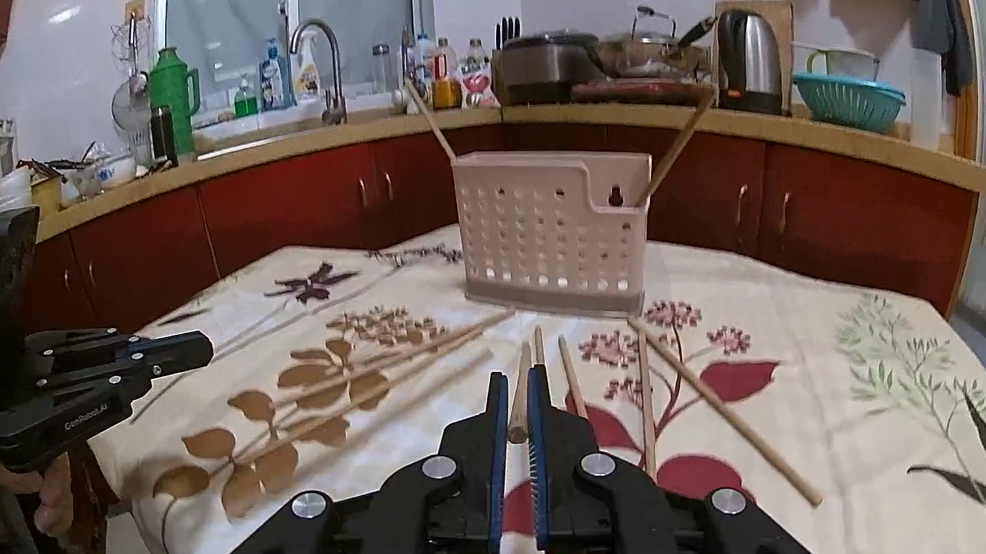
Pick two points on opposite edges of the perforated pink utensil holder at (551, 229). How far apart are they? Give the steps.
Actual span ≈ 17.9 cm
Edge pixels: (460, 230), (645, 235)
Span in pixels = √((645 − 460)² + (235 − 230)²) = 185 px
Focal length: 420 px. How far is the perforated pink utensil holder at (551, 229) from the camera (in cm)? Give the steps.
Depth = focal length × actual span ÷ span in pixels = 420 × 17.9 ÷ 185 = 40.6 cm
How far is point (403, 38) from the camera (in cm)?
128.5
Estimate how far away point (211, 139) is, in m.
1.029
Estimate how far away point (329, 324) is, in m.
0.410
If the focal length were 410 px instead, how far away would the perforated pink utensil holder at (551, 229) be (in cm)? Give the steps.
Depth = focal length × actual span ÷ span in pixels = 410 × 17.9 ÷ 185 = 39.7 cm
